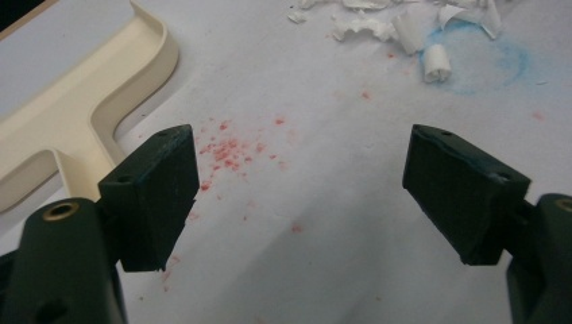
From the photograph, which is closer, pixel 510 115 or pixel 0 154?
pixel 510 115

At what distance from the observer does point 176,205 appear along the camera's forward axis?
90 millimetres

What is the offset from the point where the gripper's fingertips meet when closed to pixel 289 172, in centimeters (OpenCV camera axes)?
(-0.3, 0.9, 3.0)

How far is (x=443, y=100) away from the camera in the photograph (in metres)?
0.14

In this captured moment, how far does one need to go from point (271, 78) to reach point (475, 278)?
136mm

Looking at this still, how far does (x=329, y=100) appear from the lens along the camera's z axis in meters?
0.15

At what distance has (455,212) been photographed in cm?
7.7

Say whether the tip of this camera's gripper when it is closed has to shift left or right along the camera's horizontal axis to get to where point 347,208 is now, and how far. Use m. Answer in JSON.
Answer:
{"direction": "right", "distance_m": 0.021}

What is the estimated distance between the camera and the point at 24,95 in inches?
9.42

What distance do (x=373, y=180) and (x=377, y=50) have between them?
78mm

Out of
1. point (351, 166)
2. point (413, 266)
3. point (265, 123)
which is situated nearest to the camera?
point (413, 266)

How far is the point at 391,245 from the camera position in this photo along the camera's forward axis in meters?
0.11

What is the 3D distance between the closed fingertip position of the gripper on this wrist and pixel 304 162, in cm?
3.1

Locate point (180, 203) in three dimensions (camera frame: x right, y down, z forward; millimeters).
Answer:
(-34, 13, 93)

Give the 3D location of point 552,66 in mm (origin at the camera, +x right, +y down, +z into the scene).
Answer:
(117, -42, 128)

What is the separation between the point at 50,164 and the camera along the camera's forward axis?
6.63 inches

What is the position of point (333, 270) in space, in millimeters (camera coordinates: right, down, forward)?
(18, 42, 112)

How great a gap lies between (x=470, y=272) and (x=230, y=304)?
89 mm

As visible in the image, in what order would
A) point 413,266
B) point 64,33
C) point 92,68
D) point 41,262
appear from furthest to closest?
point 64,33
point 92,68
point 413,266
point 41,262

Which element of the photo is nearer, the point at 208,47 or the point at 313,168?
the point at 313,168

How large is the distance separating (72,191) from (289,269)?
11.1 cm

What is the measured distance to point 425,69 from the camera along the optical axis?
5.68 inches

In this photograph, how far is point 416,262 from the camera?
0.11 meters

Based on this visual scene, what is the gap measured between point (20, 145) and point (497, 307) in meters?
0.28

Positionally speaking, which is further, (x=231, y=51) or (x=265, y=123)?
(x=231, y=51)

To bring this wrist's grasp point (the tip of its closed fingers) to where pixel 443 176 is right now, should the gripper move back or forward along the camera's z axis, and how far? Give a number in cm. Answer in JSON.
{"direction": "back", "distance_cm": 2.8}

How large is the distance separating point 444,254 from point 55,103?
10.60 inches
